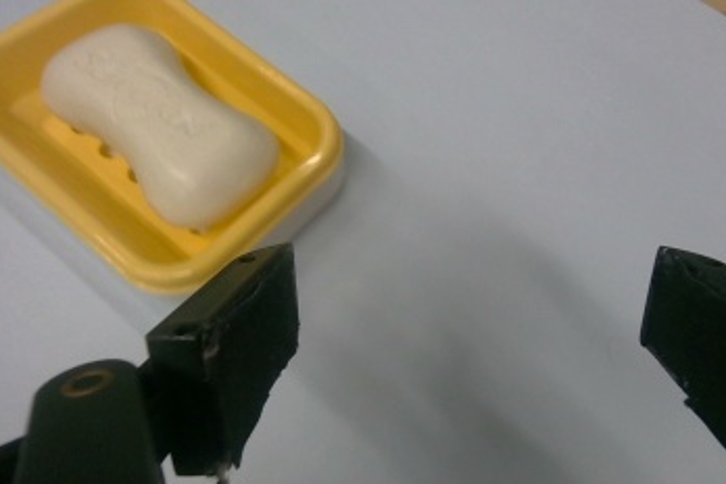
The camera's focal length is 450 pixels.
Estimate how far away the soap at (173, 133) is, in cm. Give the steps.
True span ≈ 8.6 cm
Endpoints: (76, 41), (243, 199)
Span in the image = sqrt((243 - 76)^2 + (199 - 41)^2) = 230 px
Depth = focal length * true span / span in the image = 450 * 8.6 / 230 = 16.8 cm
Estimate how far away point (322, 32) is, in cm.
23.7
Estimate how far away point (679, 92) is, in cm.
25.4
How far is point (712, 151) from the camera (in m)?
0.241
